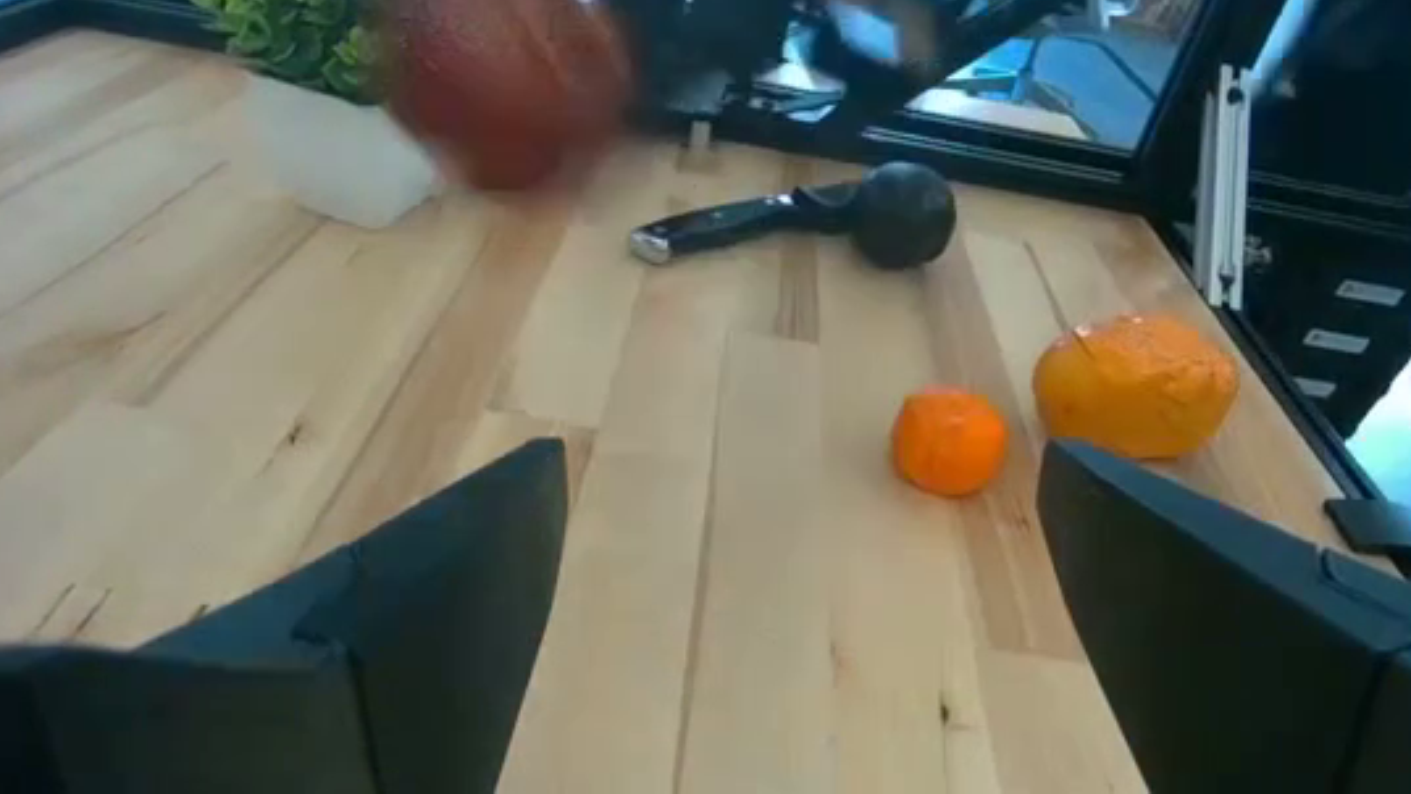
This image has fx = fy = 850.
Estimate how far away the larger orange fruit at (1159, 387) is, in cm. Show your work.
Real size ≈ 8.2 cm
Endpoints: (1033, 387), (1236, 387)
Size in pixels = 1236 − 1033 = 203 px
Depth = focal length × real size / size in pixels = 850 × 8.2 / 203 = 34.3 cm
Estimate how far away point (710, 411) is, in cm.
34.6
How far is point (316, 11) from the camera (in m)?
0.340
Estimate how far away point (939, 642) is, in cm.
27.2
